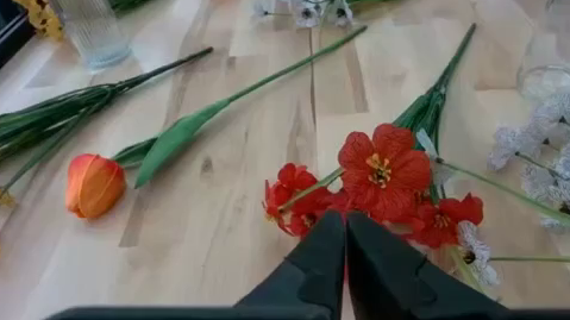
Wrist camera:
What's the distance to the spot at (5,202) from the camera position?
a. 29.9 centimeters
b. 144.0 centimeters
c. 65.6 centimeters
a
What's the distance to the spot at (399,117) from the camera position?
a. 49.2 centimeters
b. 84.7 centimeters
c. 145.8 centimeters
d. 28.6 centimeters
d
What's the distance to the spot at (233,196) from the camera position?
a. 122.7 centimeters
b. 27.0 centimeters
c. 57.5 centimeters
b
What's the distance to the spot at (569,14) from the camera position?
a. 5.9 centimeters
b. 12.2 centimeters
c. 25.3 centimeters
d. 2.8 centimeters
c
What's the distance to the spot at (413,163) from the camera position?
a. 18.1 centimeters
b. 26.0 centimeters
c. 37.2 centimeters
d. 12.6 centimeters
a
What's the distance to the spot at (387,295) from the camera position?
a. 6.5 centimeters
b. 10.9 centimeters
a
